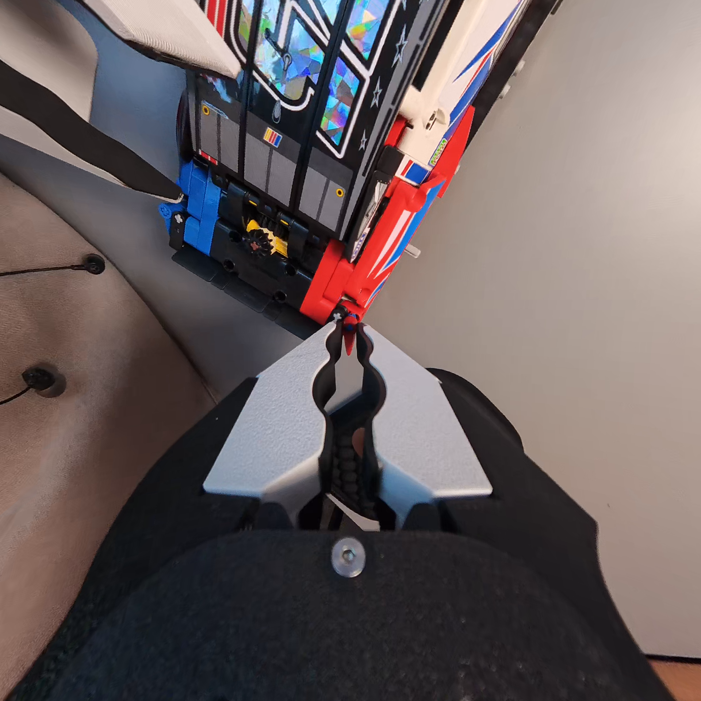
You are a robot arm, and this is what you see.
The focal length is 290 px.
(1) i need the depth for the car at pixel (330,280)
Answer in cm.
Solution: 14.3 centimeters
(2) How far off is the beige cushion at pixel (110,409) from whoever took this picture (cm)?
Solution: 21.5 centimeters
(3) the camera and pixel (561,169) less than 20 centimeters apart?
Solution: yes
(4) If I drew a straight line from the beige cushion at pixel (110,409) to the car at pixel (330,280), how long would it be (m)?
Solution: 0.196 meters
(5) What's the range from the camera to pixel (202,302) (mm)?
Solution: 239 millimeters
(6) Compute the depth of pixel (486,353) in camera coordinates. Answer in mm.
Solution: 192 millimeters
